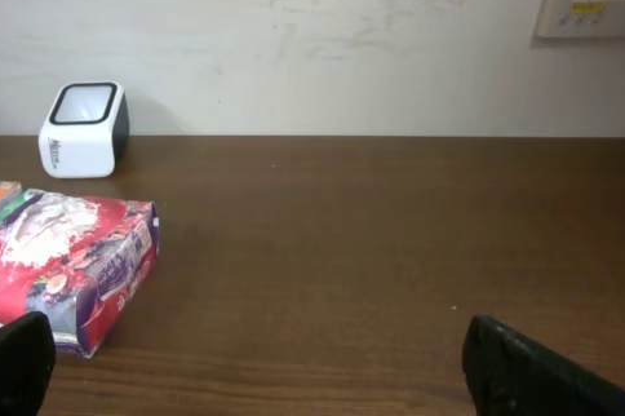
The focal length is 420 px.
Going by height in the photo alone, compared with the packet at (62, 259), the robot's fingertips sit lower.
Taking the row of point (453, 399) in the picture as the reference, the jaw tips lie above it.
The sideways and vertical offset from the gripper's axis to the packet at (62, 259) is 13.8 centimetres left and 10.2 centimetres down.
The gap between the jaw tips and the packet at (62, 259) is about 24.5 centimetres.
